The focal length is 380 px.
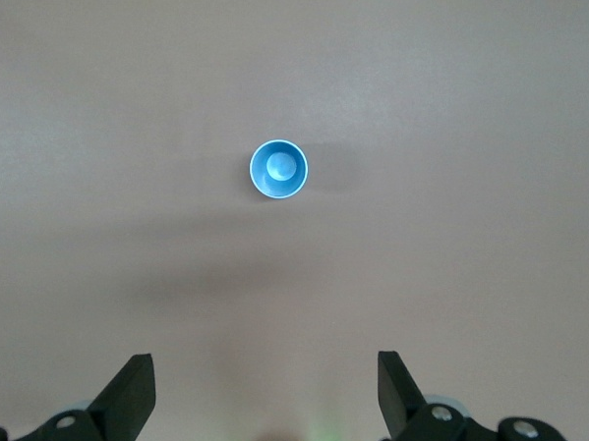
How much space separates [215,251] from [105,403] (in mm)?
531

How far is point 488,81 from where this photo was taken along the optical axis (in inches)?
22.77

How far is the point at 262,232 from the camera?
632mm

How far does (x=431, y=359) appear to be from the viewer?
66.6 cm

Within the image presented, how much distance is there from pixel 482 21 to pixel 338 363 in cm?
59.7

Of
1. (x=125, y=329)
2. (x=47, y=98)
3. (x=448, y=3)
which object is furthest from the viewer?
(x=125, y=329)

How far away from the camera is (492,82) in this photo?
579 millimetres

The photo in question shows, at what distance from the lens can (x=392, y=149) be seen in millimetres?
601

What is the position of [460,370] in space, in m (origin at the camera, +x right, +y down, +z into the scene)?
(0.293, 0.266, 0.669)

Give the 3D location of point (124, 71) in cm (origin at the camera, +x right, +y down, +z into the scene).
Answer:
(-26.6, -23.4, 58.9)

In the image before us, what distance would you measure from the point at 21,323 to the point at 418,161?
2.445 ft

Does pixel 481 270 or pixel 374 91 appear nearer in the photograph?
pixel 374 91

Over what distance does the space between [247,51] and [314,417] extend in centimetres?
64.2

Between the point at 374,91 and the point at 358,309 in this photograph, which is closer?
the point at 374,91

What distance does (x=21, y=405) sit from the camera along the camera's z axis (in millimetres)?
705

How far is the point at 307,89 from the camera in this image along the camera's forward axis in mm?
588

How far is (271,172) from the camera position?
23.42 inches

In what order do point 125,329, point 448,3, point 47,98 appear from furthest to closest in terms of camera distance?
point 125,329
point 47,98
point 448,3

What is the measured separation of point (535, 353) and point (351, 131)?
1.644 feet

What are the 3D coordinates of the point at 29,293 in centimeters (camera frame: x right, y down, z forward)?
(-46.7, 12.9, 66.1)

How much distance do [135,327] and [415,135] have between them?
577 mm

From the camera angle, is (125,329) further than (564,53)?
Yes

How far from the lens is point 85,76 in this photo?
59.2 centimetres
